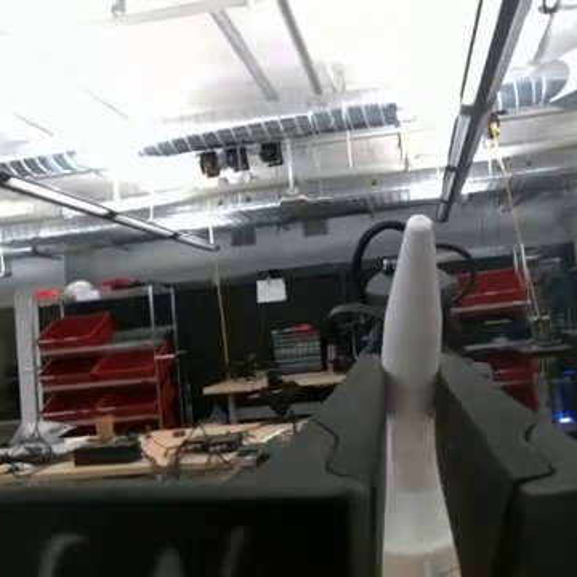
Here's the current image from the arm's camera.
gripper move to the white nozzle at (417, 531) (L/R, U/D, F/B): right: 1 mm; down: 28 mm; back: 12 mm
